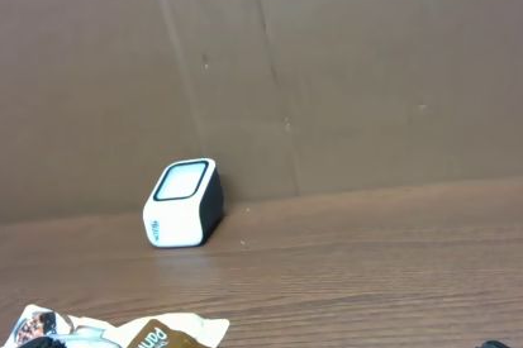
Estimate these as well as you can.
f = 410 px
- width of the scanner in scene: 11 cm
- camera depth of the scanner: 56 cm
